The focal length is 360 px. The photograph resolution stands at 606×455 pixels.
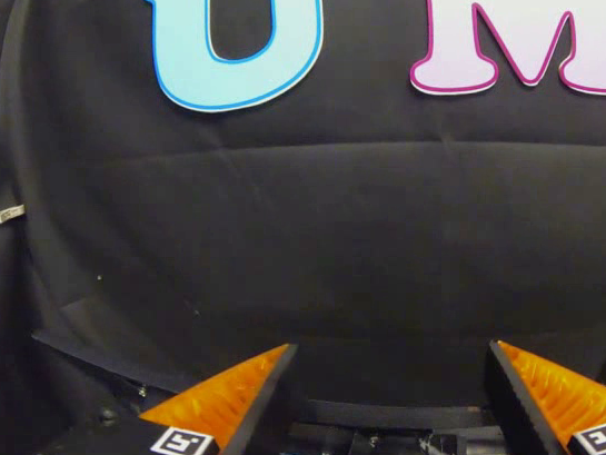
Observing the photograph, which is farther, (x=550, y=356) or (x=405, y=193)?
(x=550, y=356)

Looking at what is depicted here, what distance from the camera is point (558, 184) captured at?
420mm

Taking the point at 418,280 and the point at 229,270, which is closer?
the point at 418,280

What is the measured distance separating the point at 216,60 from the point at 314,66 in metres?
0.156

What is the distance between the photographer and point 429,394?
661 millimetres

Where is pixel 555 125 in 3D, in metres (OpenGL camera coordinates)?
(0.336, 0.162, -0.389)

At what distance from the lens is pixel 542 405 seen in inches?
3.23

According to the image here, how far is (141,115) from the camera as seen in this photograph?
563 millimetres

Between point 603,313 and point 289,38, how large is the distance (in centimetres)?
74.6

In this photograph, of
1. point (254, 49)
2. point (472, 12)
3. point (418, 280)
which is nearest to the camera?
point (472, 12)

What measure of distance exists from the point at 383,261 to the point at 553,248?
27.0 cm

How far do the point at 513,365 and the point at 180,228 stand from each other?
0.602m

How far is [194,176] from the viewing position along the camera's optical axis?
22.86 inches

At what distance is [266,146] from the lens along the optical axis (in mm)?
524

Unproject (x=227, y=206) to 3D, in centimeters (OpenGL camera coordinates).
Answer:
(-12.4, 3.7, -58.4)

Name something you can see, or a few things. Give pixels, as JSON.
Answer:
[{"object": "small metal clip", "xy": [5, 214]}]

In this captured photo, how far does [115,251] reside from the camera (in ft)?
2.346

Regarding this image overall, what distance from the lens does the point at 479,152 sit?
0.439 m
